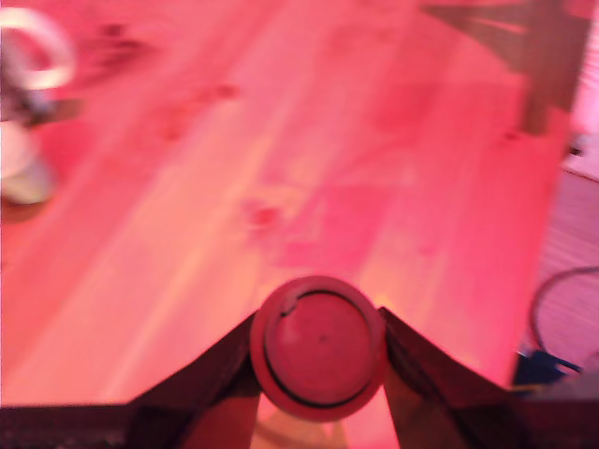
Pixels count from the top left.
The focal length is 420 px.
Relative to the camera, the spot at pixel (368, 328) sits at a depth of 4 in.
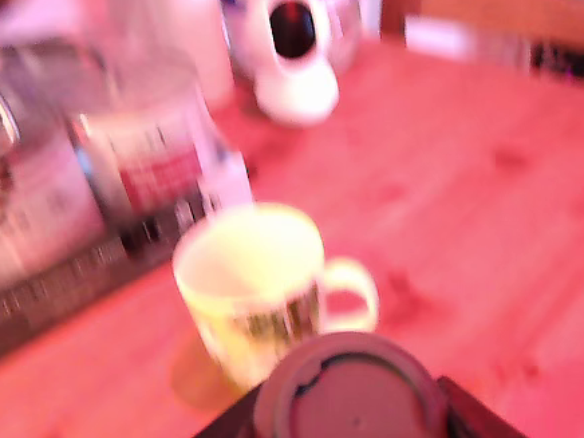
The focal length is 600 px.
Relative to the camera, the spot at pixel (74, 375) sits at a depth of 15 in.
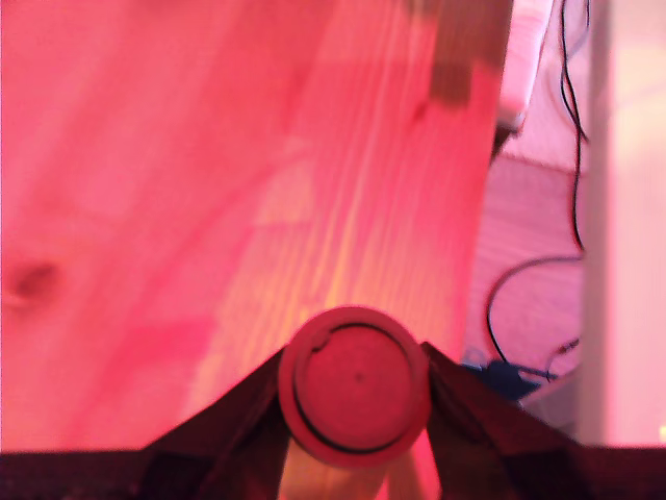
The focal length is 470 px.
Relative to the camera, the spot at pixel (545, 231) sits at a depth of 42 in.
